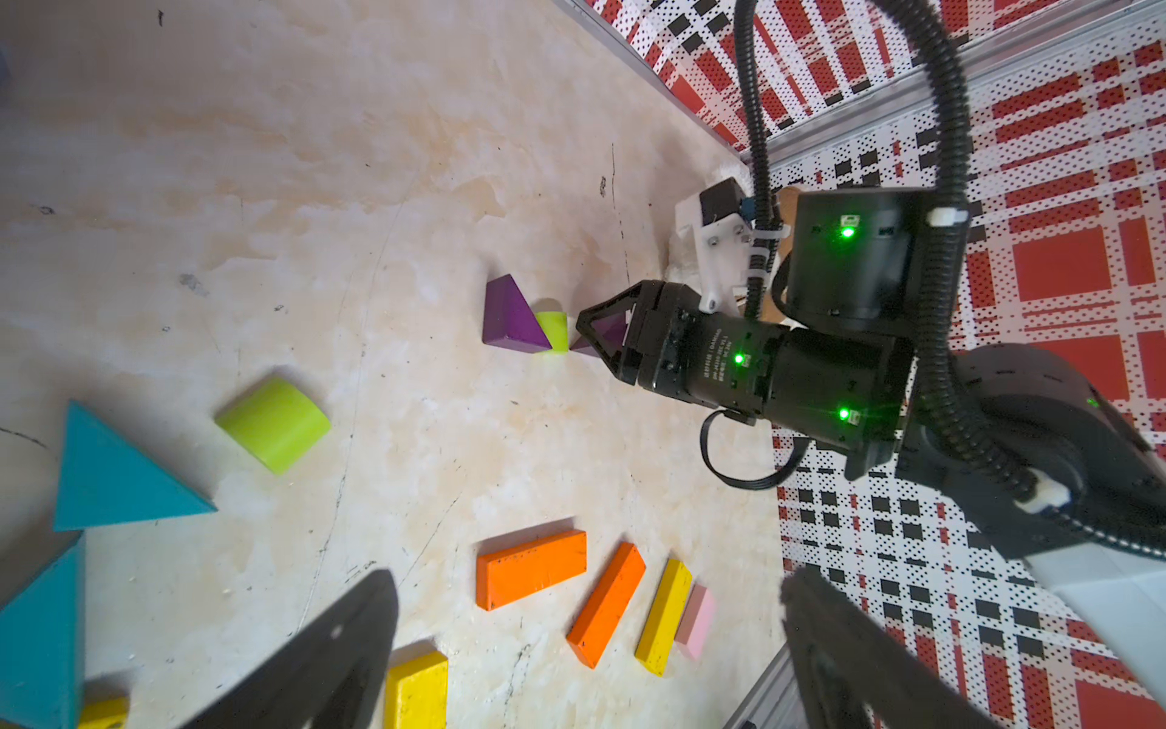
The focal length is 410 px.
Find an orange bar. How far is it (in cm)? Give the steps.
Position in the image: (520, 570)
Edge pixels: (524, 544), (537, 591)
Apparent size = √((537 − 524)² + (591 − 544)²) = 49 px
Actual size ≈ 3.3 cm
Distance = focal length × actual size ÷ apparent size = 410 × 3.3 ÷ 49 = 27.6 cm
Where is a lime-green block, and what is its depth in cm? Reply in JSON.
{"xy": [273, 421], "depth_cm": 18.7}
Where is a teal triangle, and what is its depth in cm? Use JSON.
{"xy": [115, 487], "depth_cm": 14.3}
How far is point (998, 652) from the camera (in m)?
0.508
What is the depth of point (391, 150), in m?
0.255
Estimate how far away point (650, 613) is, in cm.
39.6
